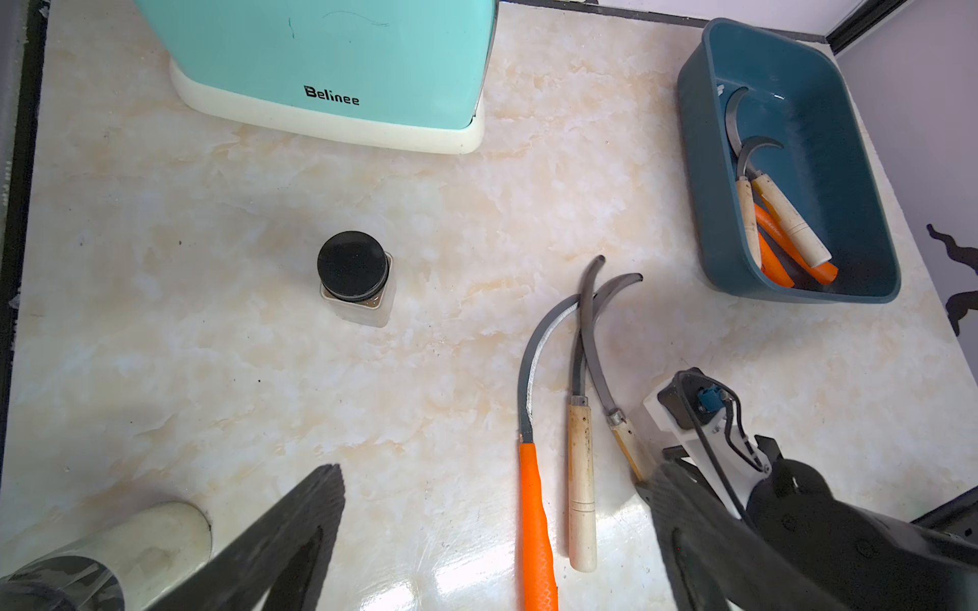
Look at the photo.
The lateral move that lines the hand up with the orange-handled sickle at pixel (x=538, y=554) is 38 mm right.
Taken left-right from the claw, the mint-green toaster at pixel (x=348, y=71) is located 113 mm left.
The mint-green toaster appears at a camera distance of 268 mm.
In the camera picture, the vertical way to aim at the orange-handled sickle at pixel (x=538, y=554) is down.
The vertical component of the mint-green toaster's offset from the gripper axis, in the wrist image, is 112 mm up.
